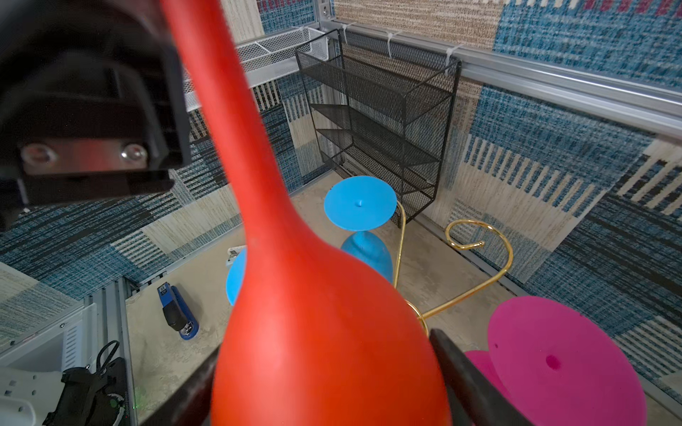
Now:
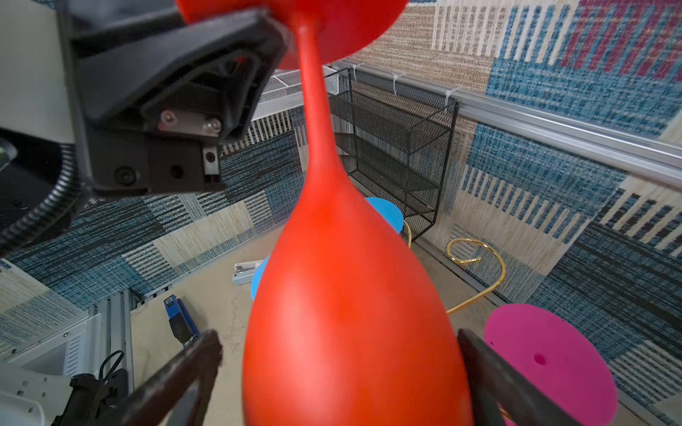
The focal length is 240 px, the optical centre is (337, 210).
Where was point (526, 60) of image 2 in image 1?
[543, 4]
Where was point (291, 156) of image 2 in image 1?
[281, 133]
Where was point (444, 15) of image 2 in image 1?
out of view
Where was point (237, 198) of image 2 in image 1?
[227, 180]
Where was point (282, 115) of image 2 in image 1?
[269, 87]
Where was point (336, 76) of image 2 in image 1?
[324, 39]
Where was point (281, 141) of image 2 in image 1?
[270, 117]
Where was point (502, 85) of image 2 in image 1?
[512, 38]
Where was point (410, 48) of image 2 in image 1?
[406, 0]
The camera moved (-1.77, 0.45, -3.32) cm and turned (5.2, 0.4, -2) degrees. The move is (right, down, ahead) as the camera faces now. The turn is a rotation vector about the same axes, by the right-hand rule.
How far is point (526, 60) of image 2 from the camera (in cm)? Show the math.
Same point in image 1: (543, 4)
Lens distortion: small, but non-square pixels can throw off triangulation
Estimated depth ≈ 35.5 cm
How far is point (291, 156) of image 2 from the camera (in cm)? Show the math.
Same point in image 1: (281, 133)
Lens distortion: small
Without the rotation = (281, 133) rotated by (-5.2, -0.4, 2) degrees = (283, 154)
Disparity in x = 283 − 291 = -8 px, too small to triangulate
Estimated depth ≈ 77.0 cm
